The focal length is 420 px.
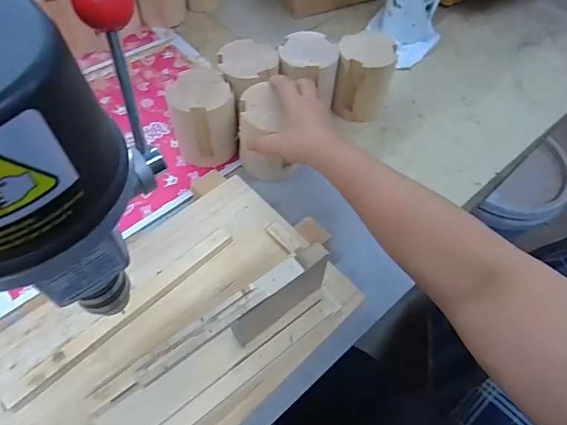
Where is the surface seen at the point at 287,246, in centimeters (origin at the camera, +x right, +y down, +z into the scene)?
(0.5, 3.6, 44.7)

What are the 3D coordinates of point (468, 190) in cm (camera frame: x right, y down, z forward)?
(24.6, -3.0, 54.9)

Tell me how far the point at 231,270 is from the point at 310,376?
0.13 m

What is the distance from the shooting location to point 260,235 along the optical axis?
0.46 m

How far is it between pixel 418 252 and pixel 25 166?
294 millimetres

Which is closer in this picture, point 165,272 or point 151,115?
point 165,272

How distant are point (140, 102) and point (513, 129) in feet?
1.79

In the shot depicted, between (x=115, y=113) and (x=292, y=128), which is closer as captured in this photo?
(x=292, y=128)

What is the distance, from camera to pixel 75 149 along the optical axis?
0.14 metres

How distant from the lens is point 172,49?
2.203 feet

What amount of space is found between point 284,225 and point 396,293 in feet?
0.47

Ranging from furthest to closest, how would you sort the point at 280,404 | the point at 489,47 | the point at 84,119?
the point at 489,47 → the point at 280,404 → the point at 84,119

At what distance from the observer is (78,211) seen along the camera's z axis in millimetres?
154

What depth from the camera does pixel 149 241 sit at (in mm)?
454

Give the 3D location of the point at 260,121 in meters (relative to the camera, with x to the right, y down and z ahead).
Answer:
(-0.026, -0.102, 0.459)

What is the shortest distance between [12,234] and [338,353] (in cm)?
35.4

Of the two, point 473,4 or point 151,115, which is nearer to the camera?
point 151,115

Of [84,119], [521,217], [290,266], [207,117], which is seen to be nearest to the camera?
[84,119]

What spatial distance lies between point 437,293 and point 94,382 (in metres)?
0.31

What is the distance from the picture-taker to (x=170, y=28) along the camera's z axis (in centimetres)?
70.0

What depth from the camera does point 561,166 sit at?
3.133 ft

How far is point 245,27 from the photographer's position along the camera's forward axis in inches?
27.83

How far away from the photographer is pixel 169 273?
0.43 metres
